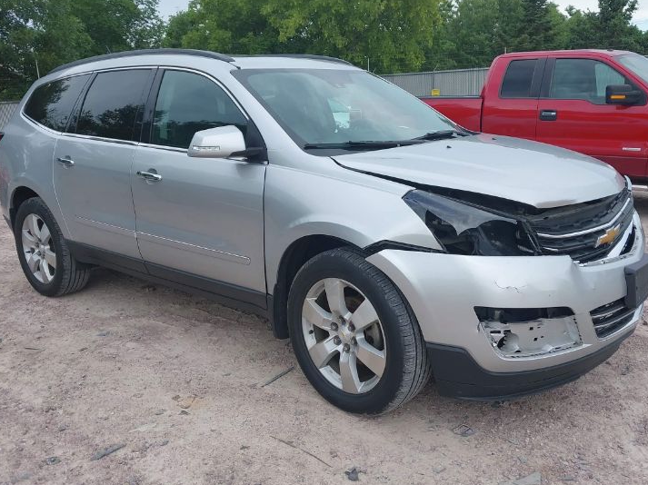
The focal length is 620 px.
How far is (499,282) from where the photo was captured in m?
2.51

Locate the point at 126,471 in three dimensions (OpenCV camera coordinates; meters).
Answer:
(-0.85, 0.99, 2.73)

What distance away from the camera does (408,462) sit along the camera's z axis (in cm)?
271

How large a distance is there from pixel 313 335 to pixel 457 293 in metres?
0.91

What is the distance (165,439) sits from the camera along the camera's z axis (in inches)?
117

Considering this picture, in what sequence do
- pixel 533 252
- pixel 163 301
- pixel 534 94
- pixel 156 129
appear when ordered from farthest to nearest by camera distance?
pixel 534 94
pixel 163 301
pixel 156 129
pixel 533 252

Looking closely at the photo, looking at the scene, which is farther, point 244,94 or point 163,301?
point 163,301

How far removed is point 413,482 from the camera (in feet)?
8.44

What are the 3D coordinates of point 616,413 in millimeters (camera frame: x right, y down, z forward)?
(1432, 839, 3005)

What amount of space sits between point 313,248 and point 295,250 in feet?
0.30

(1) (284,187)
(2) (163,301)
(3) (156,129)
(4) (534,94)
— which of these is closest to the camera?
(1) (284,187)

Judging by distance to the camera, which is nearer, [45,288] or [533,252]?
[533,252]

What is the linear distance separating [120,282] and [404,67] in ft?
129

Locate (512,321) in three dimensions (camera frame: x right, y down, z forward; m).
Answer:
(0.79, 0.33, 2.59)

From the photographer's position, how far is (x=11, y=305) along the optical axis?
496 cm

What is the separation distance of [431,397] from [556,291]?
1.04m

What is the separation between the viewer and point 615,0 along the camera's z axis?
4600 centimetres

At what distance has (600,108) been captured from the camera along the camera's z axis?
7220 mm

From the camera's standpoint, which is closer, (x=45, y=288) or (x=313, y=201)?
(x=313, y=201)

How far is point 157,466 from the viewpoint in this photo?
2.75m

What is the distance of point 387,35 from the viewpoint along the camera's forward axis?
1521 inches

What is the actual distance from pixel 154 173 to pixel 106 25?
5398 cm

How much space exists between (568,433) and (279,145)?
6.58 feet
